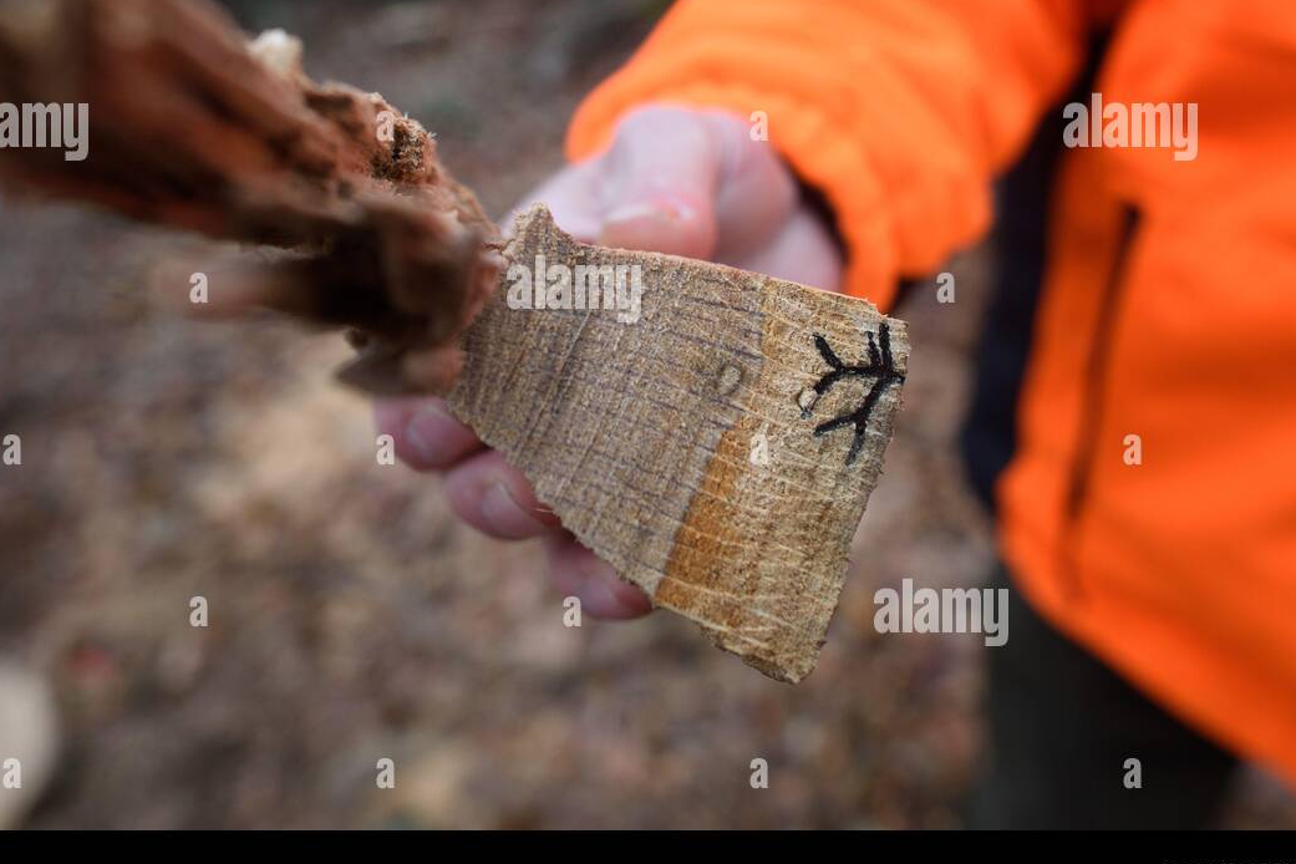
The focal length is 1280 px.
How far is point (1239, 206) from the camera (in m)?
0.422
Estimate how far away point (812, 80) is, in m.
0.434
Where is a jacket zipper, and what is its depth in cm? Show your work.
Location: (1093, 397)
Endpoints: (1065, 589), (1129, 207)
Size in the image = √((1129 - 1065)² + (589 - 207)²) = 387 px
Physical size ≈ 15.2 cm
Depth = focal length × physical size / size in the image = 1280 × 15.2 / 387 = 50.3 cm
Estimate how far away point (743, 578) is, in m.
0.372
